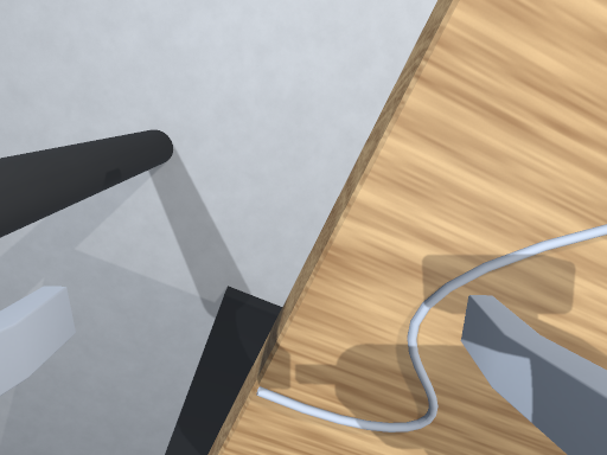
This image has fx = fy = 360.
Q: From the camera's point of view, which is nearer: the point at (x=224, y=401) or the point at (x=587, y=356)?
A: point at (x=587, y=356)
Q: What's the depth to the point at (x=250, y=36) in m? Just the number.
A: 0.888
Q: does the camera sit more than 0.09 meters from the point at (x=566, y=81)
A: Yes
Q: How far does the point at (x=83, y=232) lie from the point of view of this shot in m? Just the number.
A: 1.042
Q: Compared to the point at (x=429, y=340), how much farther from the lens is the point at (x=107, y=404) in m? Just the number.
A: 1.047
